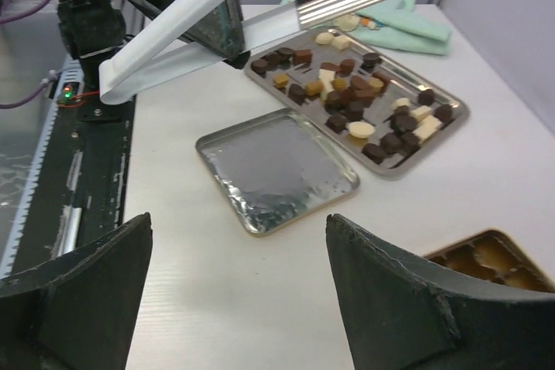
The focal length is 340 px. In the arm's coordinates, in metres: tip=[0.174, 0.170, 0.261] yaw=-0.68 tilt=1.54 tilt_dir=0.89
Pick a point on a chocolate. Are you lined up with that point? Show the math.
Chocolate: at (371, 149)
Spot straight below the gripper: (226, 346)
Gap right in the picture ~ 0.212 m
Gap up in the picture ~ 0.273 m
Picture right, in the arm's axes = (cos(yaw), sin(yaw)) = (cos(-0.68), sin(-0.68)) = (0.778, -0.629)
Picture up, in the arm's axes = (-sin(yaw), cos(yaw)) = (0.629, 0.778)
Move = gap right * picture right + gap up * picture up = 0.212 * (0.778, -0.629) + 0.273 * (0.629, 0.778) = (0.337, 0.079) m
New position = tip + move = (0.174, 0.170) + (0.337, 0.079) = (0.511, 0.249) m
Distance to move = sqrt(0.337**2 + 0.079**2) = 0.346 m
Lined up (within 0.02 m)? 0.346 >= 0.02, so no
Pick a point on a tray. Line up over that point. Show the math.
Tray: at (281, 173)
Spot straight below the gripper: (226, 346)
Gap right in the picture ~ 0.072 m
Gap up in the picture ~ 0.229 m
Picture right, in the arm's axes = (cos(yaw), sin(yaw)) = (cos(-0.68), sin(-0.68)) = (0.778, -0.629)
Picture up, in the arm's axes = (-sin(yaw), cos(yaw)) = (0.629, 0.778)
Move = gap right * picture right + gap up * picture up = 0.072 * (0.778, -0.629) + 0.229 * (0.629, 0.778) = (0.200, 0.133) m
New position = tip + move = (0.174, 0.170) + (0.200, 0.133) = (0.374, 0.303) m
Distance to move = sqrt(0.200**2 + 0.133**2) = 0.240 m
Lined up already (within 0.02 m)? 0.240 >= 0.02, so no
